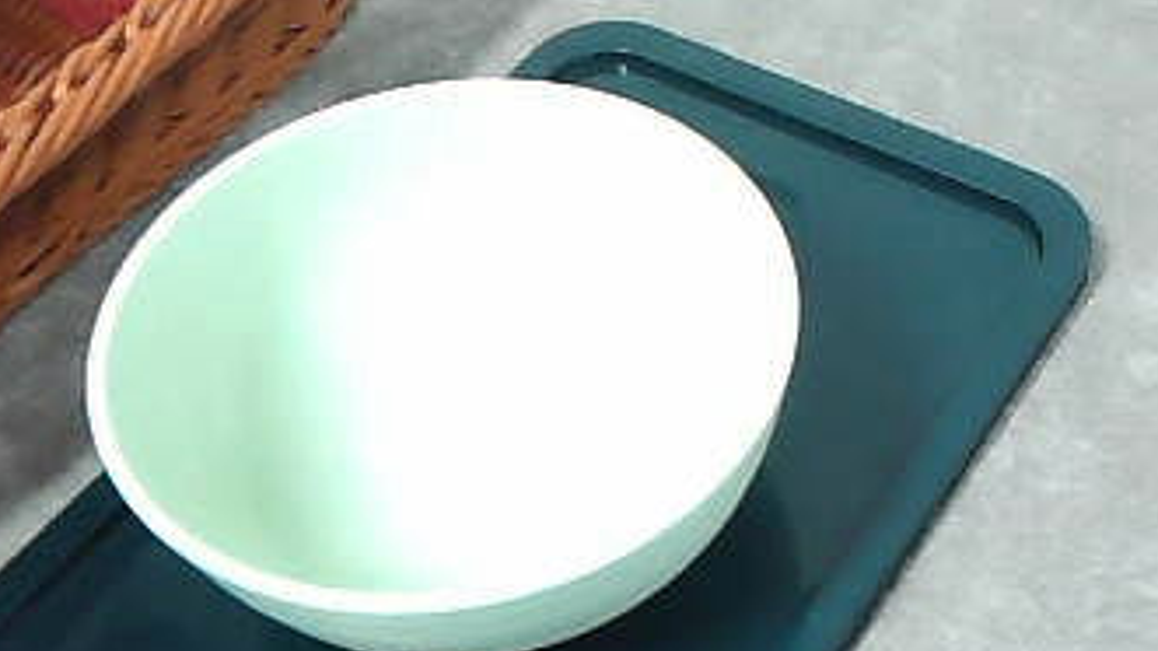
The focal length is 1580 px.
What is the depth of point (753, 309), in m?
0.308
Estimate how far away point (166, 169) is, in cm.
40.3
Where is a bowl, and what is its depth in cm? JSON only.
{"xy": [442, 362], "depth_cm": 35.0}
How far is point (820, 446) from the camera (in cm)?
35.8
